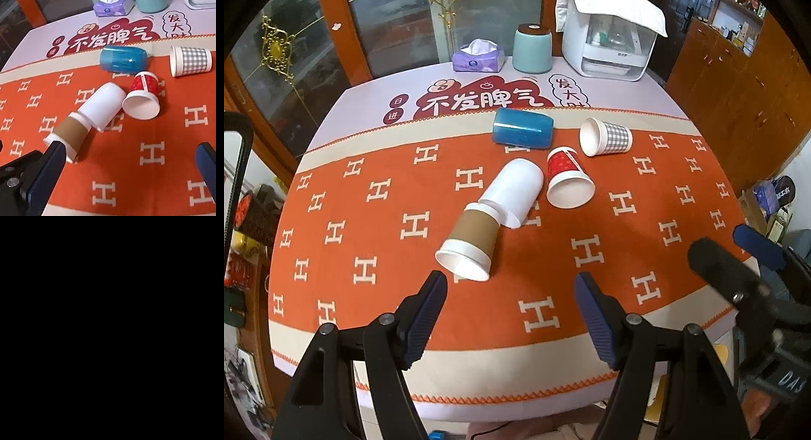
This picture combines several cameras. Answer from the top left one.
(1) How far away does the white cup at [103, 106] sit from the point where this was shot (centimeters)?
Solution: ~36.7 centimeters
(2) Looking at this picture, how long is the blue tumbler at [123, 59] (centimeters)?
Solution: ~11.9 centimeters
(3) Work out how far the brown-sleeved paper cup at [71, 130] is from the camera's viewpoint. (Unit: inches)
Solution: ~13.5 inches
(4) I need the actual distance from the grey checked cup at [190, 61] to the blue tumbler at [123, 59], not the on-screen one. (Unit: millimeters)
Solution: ~160 millimeters
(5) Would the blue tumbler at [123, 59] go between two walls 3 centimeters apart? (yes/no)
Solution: no
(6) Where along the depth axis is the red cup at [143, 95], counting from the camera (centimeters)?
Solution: ~33.3 centimeters
